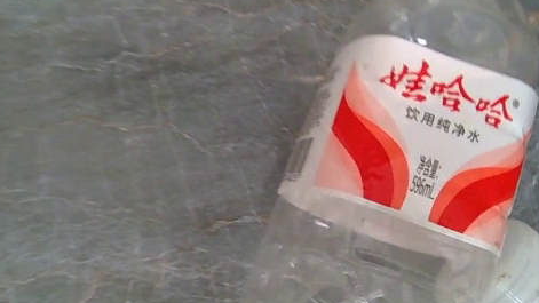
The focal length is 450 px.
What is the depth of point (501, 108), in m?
0.122
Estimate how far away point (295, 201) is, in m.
0.134
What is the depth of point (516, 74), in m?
0.124
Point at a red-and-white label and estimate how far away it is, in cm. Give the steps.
Location: (418, 133)
Edge pixels: (312, 113), (521, 169)
Size in pixels = sqrt((521 - 312)^2 + (169 - 113)^2) = 216 px
Physical size: about 6.1 cm
Distance = focal length * physical size / size in pixels = 450 * 6.1 / 216 = 12.7 cm
